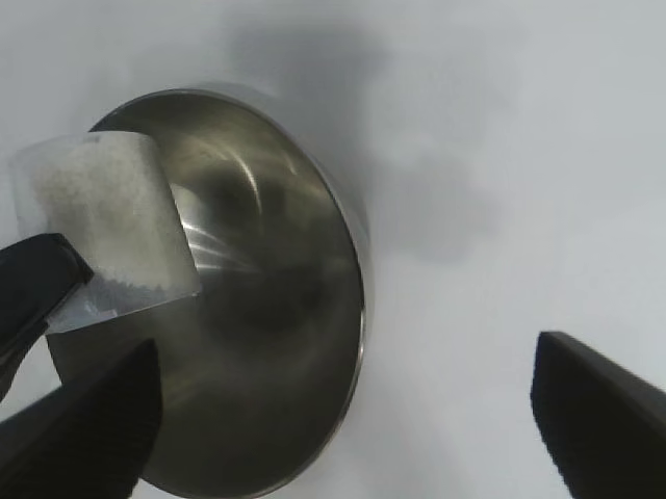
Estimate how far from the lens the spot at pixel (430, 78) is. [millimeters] approximately 282 mm
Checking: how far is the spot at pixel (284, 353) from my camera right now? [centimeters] approximately 30.1 cm
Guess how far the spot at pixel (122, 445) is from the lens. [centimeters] approximately 10.3 cm
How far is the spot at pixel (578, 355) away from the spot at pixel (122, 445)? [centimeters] approximately 9.0 cm
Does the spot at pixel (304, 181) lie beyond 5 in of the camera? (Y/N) Y
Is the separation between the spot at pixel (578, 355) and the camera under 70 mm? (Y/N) N
